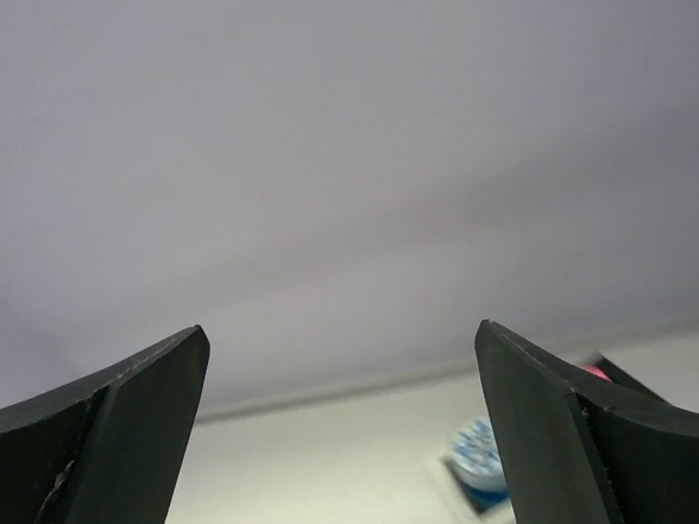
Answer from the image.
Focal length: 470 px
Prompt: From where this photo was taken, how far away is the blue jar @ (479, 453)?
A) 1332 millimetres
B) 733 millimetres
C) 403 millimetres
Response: C

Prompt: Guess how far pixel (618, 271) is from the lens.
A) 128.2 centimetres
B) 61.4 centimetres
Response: B

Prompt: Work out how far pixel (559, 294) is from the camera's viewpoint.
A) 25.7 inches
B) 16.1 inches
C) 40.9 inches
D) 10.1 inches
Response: A

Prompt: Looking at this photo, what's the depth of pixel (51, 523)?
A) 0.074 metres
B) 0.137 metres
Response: A

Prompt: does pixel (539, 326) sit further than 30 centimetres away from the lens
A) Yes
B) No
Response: A

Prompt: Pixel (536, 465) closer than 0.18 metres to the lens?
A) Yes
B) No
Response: A

